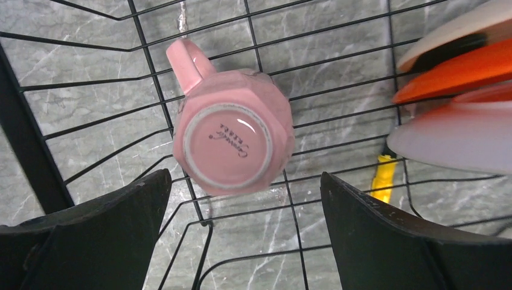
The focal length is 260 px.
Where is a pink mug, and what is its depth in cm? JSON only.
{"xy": [233, 126], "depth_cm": 13.3}
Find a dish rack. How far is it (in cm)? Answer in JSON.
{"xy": [27, 140], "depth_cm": 13.2}
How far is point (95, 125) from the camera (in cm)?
28.2
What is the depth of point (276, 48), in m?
0.249
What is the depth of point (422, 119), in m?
0.179
